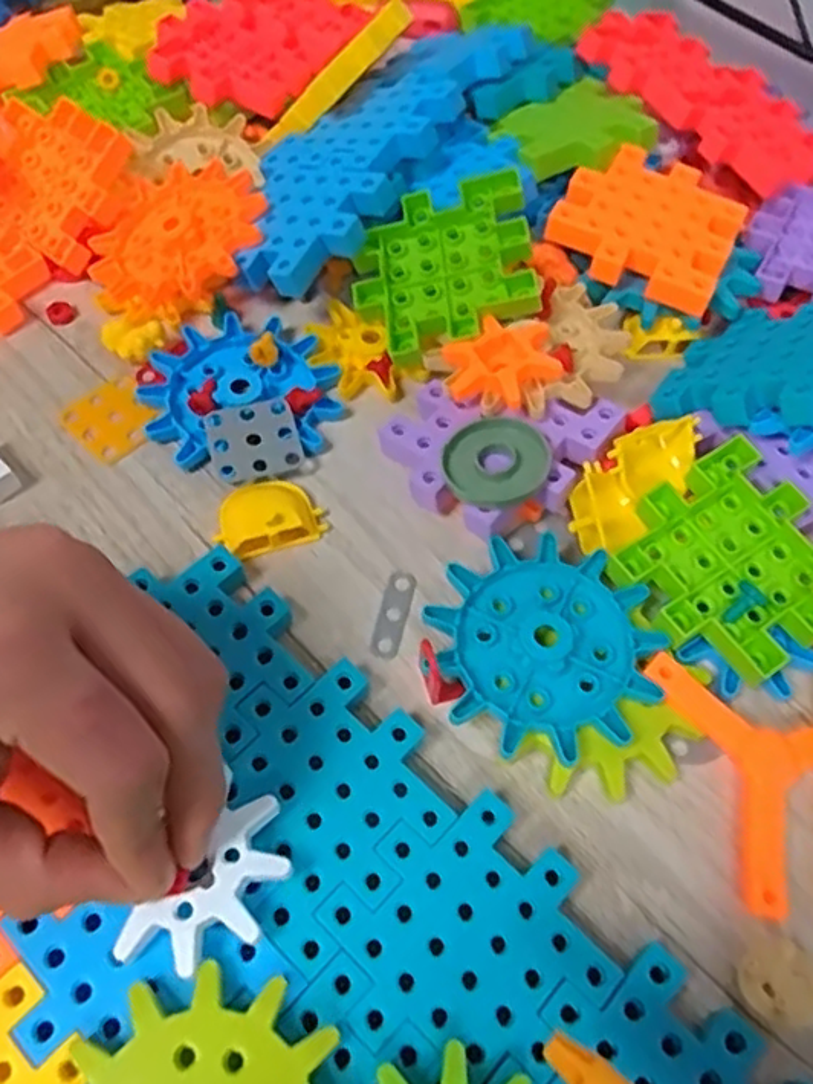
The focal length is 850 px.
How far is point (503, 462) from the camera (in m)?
0.296
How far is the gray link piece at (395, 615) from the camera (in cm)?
29.3
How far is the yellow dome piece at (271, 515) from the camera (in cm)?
30.5
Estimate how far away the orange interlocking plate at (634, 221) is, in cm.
35.1
